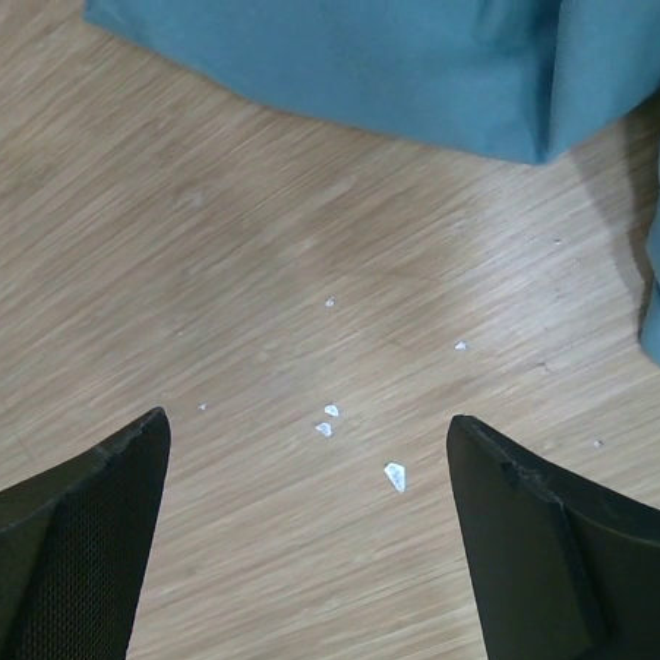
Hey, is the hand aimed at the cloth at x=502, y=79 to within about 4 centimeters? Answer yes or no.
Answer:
no
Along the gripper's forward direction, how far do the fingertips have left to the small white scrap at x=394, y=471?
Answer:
Looks like 51 millimeters.
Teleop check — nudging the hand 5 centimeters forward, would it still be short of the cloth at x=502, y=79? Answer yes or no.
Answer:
yes
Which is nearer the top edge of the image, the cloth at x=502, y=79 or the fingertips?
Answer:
The cloth at x=502, y=79 is closer to the top edge than the fingertips.
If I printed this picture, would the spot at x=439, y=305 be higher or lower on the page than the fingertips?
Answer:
The spot at x=439, y=305 is higher in the picture.
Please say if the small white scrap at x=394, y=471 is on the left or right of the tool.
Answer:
Right, that's it.
